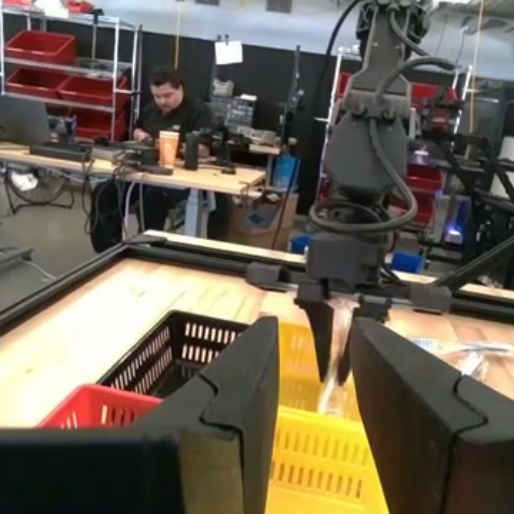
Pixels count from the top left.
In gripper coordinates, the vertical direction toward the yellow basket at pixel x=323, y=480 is down.
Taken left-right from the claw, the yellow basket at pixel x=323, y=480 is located 0.024 m to the right.
